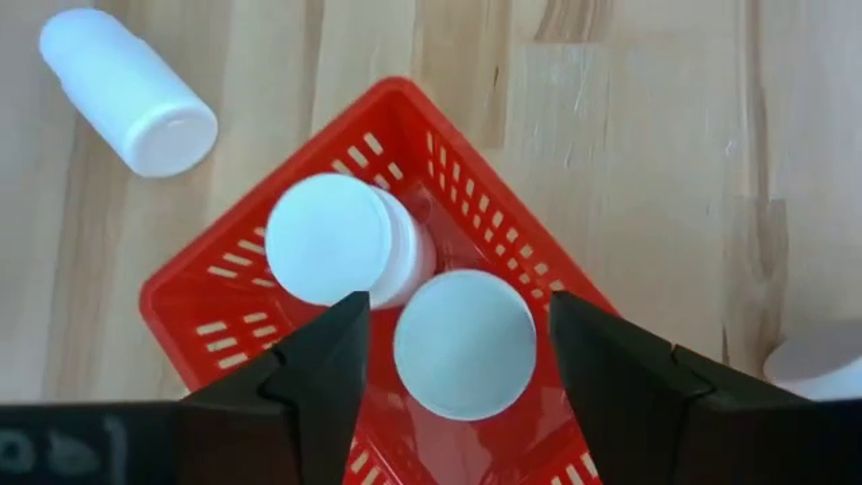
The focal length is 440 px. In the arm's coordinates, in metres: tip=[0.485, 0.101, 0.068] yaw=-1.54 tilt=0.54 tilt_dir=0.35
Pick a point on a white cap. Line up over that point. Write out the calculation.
White cap: pixel (465, 330)
Where the gripper would land: (470, 314)
Offset right in the image ≈ -0.002 m
Offset up in the image ≈ -0.004 m
Image right, in the arm's axes = (cos(yaw), sin(yaw)) = (cos(-1.54), sin(-1.54)) = (0.031, -1.000)
Image up, in the arm's axes = (-sin(yaw), cos(yaw)) = (1.000, 0.031)
Move = offset right × image right + offset up × image up = -0.002 × (0.031, -1.000) + (-0.004) × (1.000, 0.031) = (-0.004, 0.002) m
New position = tip + move = (0.485, 0.101) + (-0.004, 0.002) = (0.481, 0.103) m
Distance to move = √((-0.004)² + 0.002²) = 0.004 m
Lined up before moving (within 0.02 m)? 0.004 < 0.02, so yes
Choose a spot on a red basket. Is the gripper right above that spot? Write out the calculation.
Red basket: pixel (220, 311)
Where the gripper would land: (470, 314)
Offset right in the image ≈ -0.095 m
Offset up in the image ≈ 0.000 m
Image right, in the arm's axes = (cos(yaw), sin(yaw)) = (cos(-1.54), sin(-1.54)) = (0.031, -1.000)
Image up, in the arm's axes = (-sin(yaw), cos(yaw)) = (1.000, 0.031)
Move = offset right × image right + offset up × image up = -0.095 × (0.031, -1.000) + 0.000 × (1.000, 0.031) = (-0.003, 0.095) m
New position = tip + move = (0.485, 0.101) + (-0.003, 0.095) = (0.482, 0.196) m
Distance to move = √((-0.003)² + 0.095²) = 0.095 m
Lined up (within 0.02 m)? 0.095 ≥ 0.02, so no
